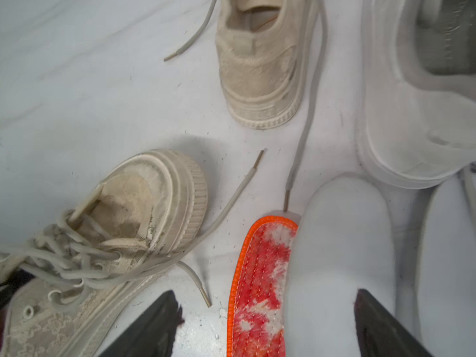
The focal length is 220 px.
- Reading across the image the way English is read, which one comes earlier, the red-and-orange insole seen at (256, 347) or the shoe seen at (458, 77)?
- the red-and-orange insole
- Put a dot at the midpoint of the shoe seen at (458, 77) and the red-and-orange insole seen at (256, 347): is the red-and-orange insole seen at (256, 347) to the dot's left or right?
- left
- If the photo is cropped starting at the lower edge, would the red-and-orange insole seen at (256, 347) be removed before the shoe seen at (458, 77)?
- yes
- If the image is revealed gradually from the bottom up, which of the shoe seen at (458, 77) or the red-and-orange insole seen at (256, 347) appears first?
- the red-and-orange insole
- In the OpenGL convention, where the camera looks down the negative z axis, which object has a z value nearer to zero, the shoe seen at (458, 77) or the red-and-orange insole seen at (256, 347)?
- the shoe
